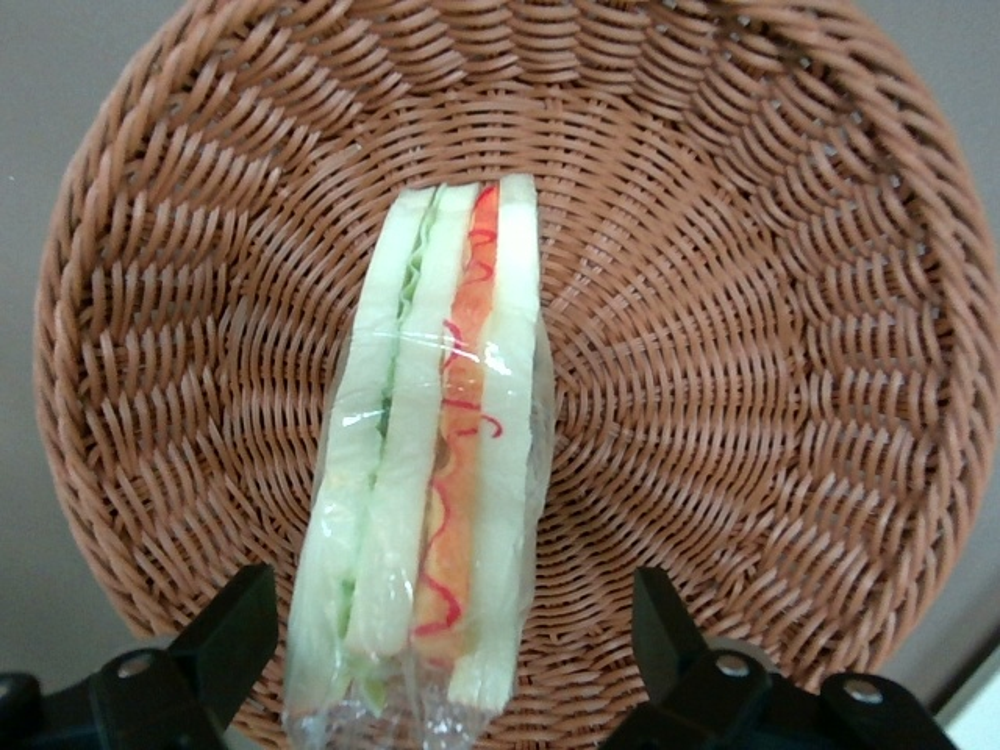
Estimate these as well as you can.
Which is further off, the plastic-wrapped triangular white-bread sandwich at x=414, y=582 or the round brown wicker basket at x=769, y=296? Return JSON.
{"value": "round brown wicker basket"}
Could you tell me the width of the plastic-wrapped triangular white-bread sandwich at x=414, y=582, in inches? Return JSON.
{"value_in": 2.2}
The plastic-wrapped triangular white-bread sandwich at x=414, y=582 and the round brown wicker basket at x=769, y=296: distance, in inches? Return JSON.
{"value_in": 6.3}
